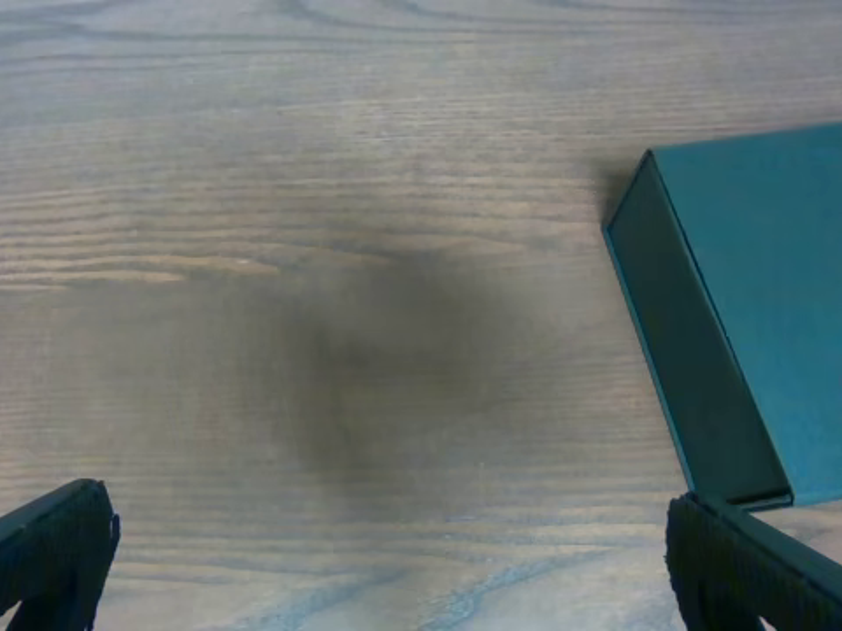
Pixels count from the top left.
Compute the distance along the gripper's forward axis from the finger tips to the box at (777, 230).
~19 centimetres
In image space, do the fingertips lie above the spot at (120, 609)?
Yes
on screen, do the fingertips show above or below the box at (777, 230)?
Below
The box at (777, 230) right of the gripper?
Yes
